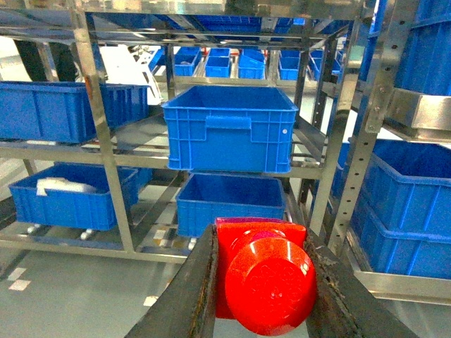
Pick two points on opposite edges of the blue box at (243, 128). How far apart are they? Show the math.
Actual size: about 29.7 cm
Edges: (168, 126), (292, 130)
Size in the image = sqrt((292 - 168)^2 + (130 - 126)^2) = 124 px
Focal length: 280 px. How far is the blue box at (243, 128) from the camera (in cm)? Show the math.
Distance = focal length * actual size / size in the image = 280 * 29.7 / 124 = 67.1 cm
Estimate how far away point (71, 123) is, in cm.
89.1
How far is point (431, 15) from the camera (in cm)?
63.7
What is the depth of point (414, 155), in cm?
114.2
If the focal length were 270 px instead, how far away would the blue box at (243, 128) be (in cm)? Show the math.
Distance = focal length * actual size / size in the image = 270 * 29.7 / 124 = 64.7 cm
